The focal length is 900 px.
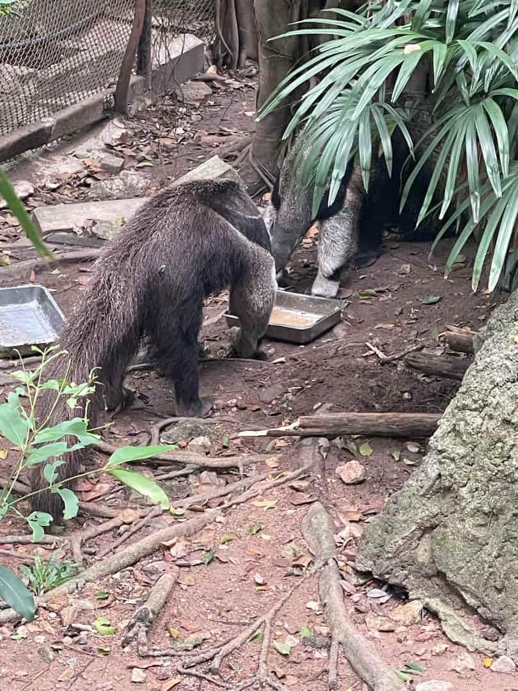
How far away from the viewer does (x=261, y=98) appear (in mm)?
7625

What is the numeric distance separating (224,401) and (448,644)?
99.0 inches

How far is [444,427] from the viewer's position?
3.32 metres

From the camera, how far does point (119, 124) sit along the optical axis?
9508 millimetres

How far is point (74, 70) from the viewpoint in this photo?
912 cm

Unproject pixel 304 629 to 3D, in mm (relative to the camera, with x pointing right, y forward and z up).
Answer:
(157, 3109, -979)

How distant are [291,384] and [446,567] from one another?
2.25 m

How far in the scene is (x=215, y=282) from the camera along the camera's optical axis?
505cm

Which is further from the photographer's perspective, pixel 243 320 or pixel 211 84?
pixel 211 84

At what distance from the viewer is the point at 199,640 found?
3061 millimetres

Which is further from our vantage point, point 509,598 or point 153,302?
point 153,302

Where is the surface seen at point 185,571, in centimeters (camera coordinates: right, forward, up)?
(-28, 351, -88)

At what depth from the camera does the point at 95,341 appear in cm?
425

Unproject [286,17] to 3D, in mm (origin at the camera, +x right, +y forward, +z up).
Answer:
(216, 7164, 2600)

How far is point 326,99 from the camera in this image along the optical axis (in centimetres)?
373

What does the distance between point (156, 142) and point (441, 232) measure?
6249 mm

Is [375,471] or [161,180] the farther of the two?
[161,180]

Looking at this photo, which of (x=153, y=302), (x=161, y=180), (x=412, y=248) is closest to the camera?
(x=153, y=302)

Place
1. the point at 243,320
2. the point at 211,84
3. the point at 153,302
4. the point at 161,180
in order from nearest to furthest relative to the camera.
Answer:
the point at 153,302 < the point at 243,320 < the point at 161,180 < the point at 211,84

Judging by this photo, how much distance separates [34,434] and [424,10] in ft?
7.31

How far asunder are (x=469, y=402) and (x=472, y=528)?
0.46 meters

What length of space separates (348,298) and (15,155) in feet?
12.0

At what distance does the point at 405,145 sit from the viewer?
6.82 m
